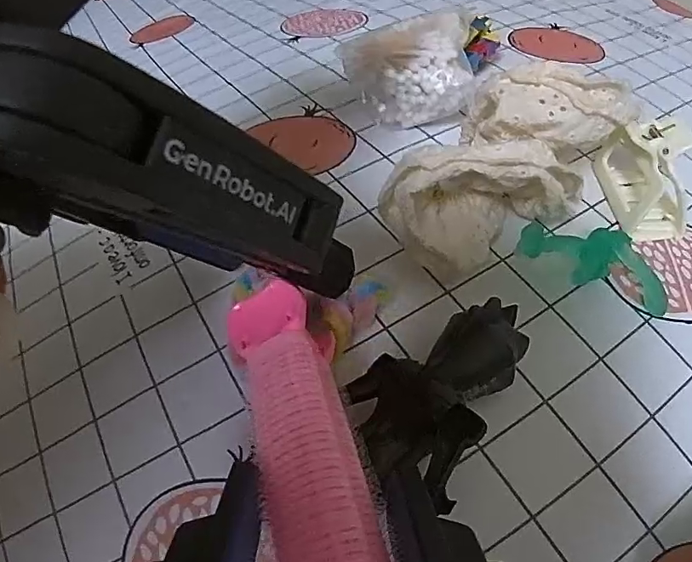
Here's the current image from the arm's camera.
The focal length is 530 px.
Input: Checking: how far is the spot at <205, 426> from the spot at <620, 251>?
A) 0.087 metres B) 0.172 metres
Output: B
Input: checking depth order, the spot at <205, 426> or the spot at <246, 155> nearer the camera?
A) the spot at <246, 155> B) the spot at <205, 426>
Output: A
Input: i need the depth for the spot at <152, 319>
A) 0.353 metres B) 0.215 metres C) 0.582 metres D) 0.958 metres
Output: B
Input: The spot at <620, 251> — depth?
A) 0.381 metres B) 0.187 metres
Output: B
